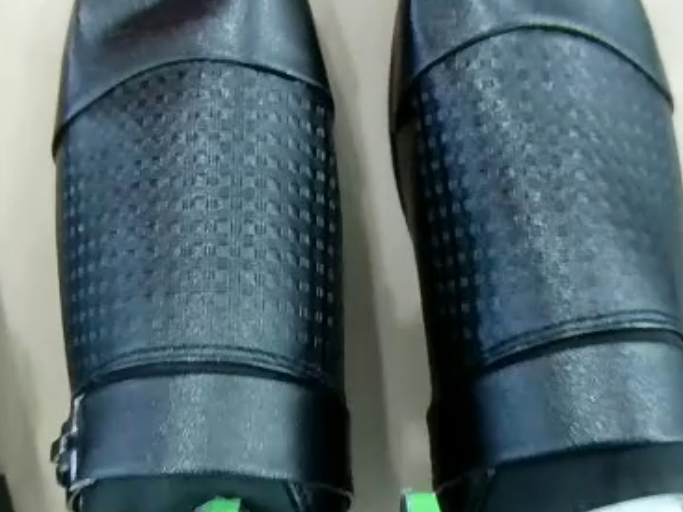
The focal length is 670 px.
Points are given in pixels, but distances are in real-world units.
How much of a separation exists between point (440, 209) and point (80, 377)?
10.0cm

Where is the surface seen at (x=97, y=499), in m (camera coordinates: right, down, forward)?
(-0.056, 0.054, 0.140)

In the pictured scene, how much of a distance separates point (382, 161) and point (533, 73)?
63mm

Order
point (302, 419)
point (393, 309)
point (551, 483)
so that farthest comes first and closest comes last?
point (393, 309) → point (302, 419) → point (551, 483)

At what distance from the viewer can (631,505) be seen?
0.128 meters

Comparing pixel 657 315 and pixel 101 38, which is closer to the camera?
pixel 657 315

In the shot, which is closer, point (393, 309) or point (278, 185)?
point (278, 185)

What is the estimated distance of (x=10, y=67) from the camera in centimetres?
20.6

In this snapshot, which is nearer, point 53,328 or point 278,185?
point 278,185

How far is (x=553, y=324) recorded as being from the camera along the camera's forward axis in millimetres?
142

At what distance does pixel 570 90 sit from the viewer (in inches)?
6.36

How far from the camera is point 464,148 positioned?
0.164m

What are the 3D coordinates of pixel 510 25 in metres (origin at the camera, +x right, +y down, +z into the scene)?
(0.043, -0.060, 0.165)

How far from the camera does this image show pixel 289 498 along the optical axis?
0.470 feet

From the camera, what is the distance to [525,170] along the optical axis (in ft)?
0.511

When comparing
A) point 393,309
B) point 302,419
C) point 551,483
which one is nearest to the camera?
point 551,483

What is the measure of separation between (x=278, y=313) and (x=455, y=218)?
0.049 meters

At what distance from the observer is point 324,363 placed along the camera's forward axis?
165 millimetres

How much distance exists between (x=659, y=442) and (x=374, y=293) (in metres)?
0.113

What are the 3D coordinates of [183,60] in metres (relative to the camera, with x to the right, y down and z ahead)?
(-0.040, -0.052, 0.169)

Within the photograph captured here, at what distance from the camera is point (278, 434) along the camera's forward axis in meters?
0.146

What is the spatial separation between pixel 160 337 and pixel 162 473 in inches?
1.22

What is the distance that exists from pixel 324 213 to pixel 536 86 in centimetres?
6.3
